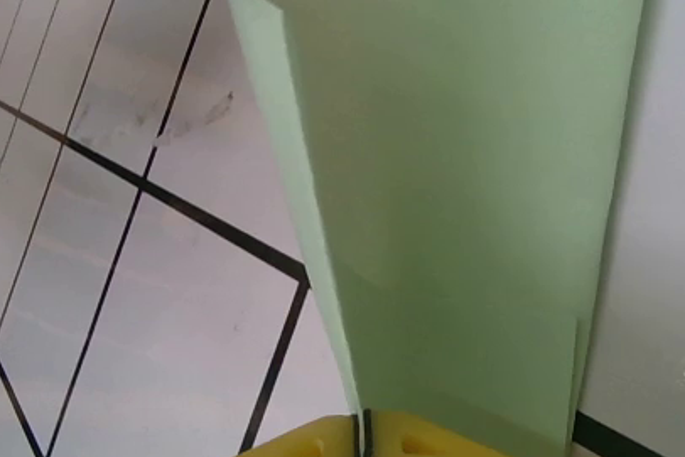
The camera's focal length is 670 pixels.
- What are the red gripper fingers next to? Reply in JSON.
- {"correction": "the gripper fingers are yellow, not red", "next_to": "a pale green, paper-like piece"}
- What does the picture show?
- A close-up from a gripper's camera shows yellow fingers at the edge of a folded, pale green, paper-like piece, over a whitish surface with black lines.
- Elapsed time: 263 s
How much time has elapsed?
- 263 seconds have elapsed.
- In the end effector's frame, what displacement reaches the green sheet near (469, 132)? Measure in centimeters. A rough figure will do.
- That's 2 cm right, 4 cm up and 3 cm forward.
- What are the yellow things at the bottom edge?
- They are the gripper's fingers.
